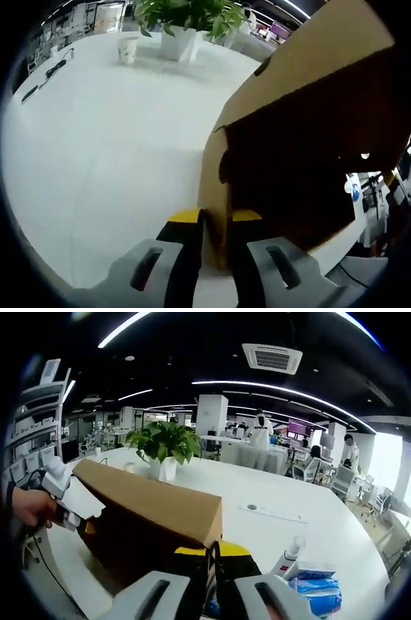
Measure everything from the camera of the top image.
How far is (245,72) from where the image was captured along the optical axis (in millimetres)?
521

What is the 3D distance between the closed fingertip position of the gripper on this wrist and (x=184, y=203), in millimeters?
47

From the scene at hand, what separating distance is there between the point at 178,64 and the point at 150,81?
0.499 ft

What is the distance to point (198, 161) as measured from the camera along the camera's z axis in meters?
0.198

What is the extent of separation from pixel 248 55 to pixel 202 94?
92.7 cm

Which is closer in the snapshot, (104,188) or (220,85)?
(104,188)

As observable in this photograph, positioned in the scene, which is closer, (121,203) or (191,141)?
(121,203)

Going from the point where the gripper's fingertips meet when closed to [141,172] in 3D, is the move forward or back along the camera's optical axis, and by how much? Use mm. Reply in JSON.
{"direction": "forward", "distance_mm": 35}

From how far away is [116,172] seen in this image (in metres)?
0.146

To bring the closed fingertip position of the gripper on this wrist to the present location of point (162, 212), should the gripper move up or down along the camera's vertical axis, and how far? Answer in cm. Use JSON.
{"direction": "down", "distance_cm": 2.5}

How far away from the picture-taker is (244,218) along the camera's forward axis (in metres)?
0.082

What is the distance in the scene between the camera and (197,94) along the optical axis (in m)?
0.295

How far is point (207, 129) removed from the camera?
0.239 meters

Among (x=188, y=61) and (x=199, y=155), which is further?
(x=188, y=61)

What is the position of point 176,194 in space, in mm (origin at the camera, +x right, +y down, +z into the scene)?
(-43, 57, 161)

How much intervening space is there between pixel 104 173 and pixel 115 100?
0.157m

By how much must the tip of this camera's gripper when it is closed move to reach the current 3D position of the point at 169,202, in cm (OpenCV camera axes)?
(-4.8, 1.5, 2.7)

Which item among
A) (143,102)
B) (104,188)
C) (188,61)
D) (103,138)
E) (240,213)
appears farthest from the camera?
(188,61)

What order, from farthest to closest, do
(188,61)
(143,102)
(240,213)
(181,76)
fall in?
(188,61), (181,76), (143,102), (240,213)

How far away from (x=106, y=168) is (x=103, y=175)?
0.011 metres

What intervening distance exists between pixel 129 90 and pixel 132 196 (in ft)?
0.732

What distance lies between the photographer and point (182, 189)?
0.546ft

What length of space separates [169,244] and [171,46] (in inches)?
19.04

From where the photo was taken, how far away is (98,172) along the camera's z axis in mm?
135

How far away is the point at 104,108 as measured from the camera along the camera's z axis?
0.626ft

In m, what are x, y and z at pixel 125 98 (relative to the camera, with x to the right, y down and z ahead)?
(-0.174, -0.102, 0.221)

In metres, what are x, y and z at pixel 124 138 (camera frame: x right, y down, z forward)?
(-0.132, -0.016, 0.177)
